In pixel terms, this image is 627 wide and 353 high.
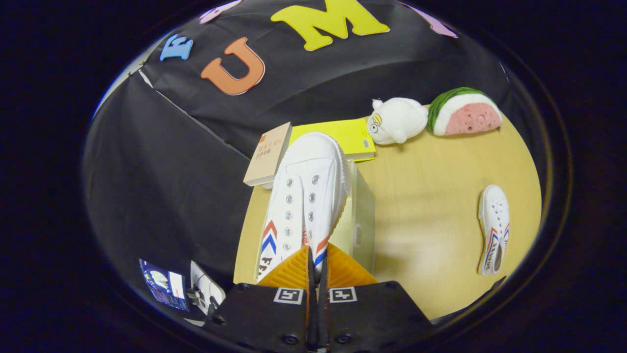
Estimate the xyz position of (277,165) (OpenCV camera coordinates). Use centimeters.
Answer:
(-12.1, -5.1, 46.3)

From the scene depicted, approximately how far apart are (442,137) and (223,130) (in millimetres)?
1018

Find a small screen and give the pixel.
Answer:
[164,284]

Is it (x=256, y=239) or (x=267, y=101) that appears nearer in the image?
(x=256, y=239)

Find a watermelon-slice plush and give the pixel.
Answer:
[465, 113]

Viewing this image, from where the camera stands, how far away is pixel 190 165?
66.2cm

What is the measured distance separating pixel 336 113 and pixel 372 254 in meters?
0.645

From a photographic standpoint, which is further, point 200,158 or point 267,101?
point 200,158

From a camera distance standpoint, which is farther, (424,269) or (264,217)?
(264,217)

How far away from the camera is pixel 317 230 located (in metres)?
0.125

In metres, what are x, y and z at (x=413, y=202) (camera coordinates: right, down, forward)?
(0.229, 0.061, 0.328)

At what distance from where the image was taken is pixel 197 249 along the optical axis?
67.0cm

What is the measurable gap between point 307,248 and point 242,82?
0.745 m

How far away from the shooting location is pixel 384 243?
1.026 feet

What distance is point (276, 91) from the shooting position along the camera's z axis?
0.559 m

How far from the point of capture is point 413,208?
1.051 feet

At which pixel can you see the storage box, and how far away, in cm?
[360, 215], 24.6 cm

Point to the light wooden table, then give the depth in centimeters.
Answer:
(430, 196), 30.9 centimeters

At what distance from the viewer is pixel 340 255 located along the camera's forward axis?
0.117m

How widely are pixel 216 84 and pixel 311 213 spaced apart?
31.27 inches

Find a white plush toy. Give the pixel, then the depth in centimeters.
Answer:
[397, 120], 35.0 centimeters

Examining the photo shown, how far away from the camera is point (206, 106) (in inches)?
22.60

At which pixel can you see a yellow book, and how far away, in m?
(353,137), 0.464 m
